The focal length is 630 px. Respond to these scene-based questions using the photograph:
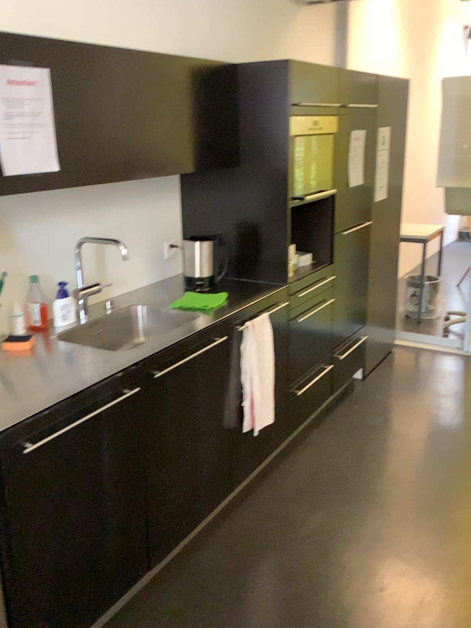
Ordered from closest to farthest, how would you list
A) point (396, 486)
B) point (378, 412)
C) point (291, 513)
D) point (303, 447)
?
point (291, 513)
point (396, 486)
point (303, 447)
point (378, 412)

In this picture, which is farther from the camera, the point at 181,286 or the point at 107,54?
the point at 181,286

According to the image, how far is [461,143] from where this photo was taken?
14.5 feet

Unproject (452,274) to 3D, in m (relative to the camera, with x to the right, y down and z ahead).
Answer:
(1.56, -0.28, 4.53)

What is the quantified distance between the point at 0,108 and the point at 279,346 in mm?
1740

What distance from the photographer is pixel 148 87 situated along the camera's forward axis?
229 centimetres

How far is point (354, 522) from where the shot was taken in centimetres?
266

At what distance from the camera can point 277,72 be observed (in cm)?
270

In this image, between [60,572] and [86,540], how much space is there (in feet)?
0.39

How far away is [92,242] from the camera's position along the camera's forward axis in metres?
2.67

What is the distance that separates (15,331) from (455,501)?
1978mm

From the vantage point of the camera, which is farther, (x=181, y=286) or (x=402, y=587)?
(x=181, y=286)

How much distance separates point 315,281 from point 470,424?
3.89 feet

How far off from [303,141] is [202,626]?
2.11 m

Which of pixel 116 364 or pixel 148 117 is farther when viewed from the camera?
pixel 148 117

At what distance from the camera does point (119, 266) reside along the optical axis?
2.85 meters

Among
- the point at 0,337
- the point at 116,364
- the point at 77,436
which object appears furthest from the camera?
the point at 0,337

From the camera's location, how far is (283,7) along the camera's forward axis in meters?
3.84

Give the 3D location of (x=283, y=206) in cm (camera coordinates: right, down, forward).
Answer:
(21, -48, 284)

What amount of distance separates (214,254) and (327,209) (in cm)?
72

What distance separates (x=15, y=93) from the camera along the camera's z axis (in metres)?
1.78

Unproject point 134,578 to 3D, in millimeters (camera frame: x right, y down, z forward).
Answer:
(-353, 922, 2232)

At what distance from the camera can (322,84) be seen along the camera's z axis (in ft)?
10.1
